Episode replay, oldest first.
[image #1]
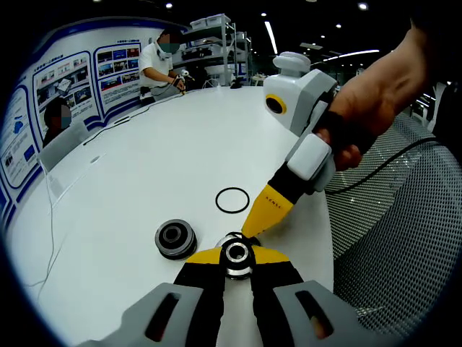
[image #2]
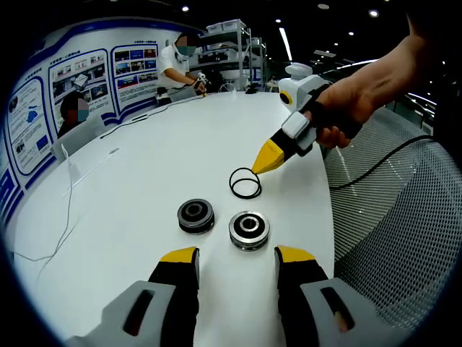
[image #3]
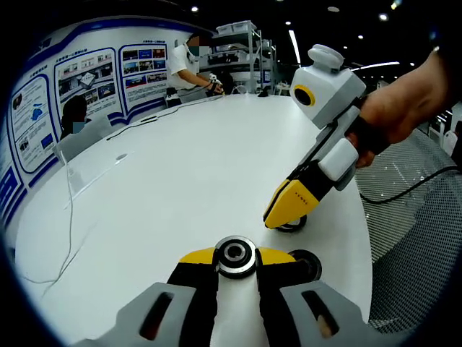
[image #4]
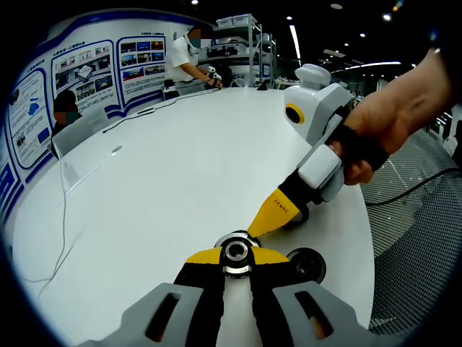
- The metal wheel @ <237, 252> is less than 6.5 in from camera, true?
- yes
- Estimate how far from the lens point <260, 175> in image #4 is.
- roughly 9.4 in
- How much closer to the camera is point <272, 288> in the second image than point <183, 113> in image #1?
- 18.8 in
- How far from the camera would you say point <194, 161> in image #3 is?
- roughly 12.5 in
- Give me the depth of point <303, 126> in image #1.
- roughly 5.5 in
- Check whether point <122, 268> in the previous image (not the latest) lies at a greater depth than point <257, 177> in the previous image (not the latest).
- no
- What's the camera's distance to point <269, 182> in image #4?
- roughly 8.9 in
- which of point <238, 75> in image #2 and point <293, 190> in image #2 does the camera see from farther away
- point <238, 75> in image #2
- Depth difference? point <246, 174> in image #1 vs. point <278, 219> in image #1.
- roughly 4.6 in
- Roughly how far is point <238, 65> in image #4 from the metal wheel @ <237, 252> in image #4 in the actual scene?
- roughly 117.8 in
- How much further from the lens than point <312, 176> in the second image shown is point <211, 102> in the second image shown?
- roughly 27.8 in
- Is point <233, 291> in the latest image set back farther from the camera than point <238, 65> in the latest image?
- no
